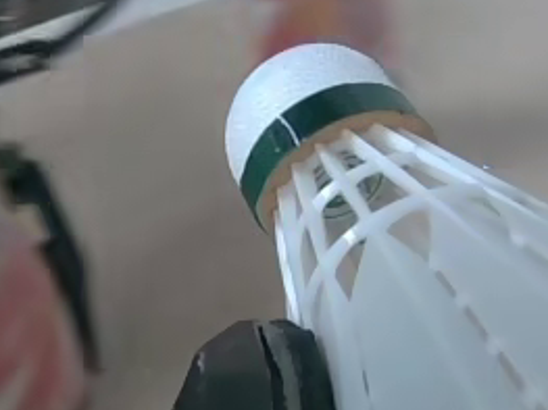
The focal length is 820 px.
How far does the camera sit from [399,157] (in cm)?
9.8

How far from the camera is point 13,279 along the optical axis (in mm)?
213

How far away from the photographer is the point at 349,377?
0.231 feet

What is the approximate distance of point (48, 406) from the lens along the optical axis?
260 millimetres

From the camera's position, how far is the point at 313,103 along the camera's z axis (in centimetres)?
10.7

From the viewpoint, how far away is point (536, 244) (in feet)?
0.270

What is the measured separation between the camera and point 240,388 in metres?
0.070

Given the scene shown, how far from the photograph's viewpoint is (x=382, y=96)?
0.357ft

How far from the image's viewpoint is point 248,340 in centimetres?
7.9

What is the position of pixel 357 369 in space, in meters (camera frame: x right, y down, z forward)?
(0.007, 0.014, 0.071)
